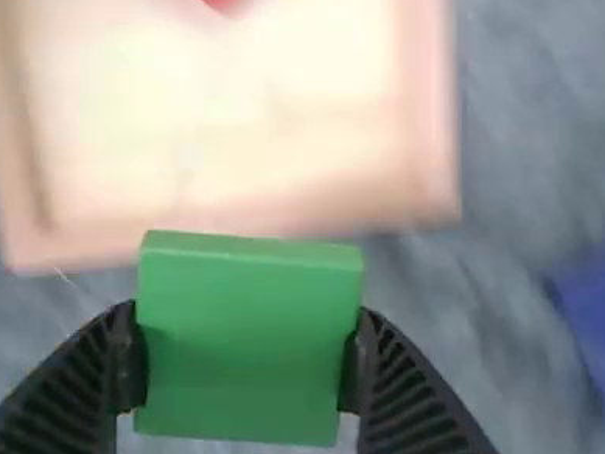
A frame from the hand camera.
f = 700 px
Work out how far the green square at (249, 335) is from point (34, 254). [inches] 3.7 inches
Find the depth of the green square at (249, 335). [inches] 4.8 inches
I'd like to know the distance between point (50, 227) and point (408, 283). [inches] 4.0 inches
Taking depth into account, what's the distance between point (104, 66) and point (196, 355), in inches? 3.7 inches
